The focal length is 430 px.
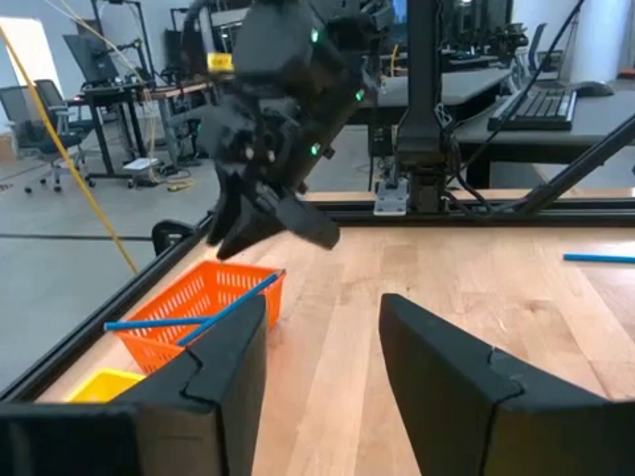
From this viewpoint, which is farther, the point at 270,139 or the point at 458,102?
the point at 458,102

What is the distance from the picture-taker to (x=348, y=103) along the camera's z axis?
1.207 feet

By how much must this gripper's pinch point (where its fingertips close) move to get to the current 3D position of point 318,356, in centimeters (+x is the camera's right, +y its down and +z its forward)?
(-0.3, 9.6, 30.8)

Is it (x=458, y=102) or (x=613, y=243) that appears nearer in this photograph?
(x=613, y=243)

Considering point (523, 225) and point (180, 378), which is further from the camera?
point (523, 225)

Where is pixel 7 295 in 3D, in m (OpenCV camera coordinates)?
(-1.846, 0.342, 2.398)

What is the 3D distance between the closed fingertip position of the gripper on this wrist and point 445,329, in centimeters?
3.4

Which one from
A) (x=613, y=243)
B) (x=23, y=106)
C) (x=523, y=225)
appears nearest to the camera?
(x=613, y=243)

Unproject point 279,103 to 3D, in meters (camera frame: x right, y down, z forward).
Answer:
(-0.031, -0.107, 0.342)

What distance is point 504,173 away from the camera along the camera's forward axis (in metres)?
0.98

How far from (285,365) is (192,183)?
411.5 cm

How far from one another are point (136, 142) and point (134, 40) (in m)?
1.20

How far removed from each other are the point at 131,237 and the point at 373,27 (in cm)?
306.9

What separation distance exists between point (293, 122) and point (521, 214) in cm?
44.3

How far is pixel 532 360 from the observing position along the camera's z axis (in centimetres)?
39.4

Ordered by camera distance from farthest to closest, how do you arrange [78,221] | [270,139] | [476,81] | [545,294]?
1. [78,221]
2. [476,81]
3. [545,294]
4. [270,139]

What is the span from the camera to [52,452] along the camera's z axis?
1.34 inches

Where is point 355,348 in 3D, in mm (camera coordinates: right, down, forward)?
(36, 109, 425)

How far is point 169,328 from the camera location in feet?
1.45

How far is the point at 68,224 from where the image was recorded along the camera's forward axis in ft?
11.33

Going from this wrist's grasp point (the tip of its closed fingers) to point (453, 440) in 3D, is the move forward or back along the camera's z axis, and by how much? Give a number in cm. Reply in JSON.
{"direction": "back", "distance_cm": 3.8}

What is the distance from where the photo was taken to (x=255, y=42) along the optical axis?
306 mm

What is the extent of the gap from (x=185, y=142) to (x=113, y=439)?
5.45m

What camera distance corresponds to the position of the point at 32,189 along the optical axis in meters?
4.59

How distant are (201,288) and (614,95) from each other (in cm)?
125.0

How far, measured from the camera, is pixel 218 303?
19.83 inches

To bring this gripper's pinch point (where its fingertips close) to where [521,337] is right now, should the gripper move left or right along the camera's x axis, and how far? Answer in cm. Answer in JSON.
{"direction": "right", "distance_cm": 19.4}
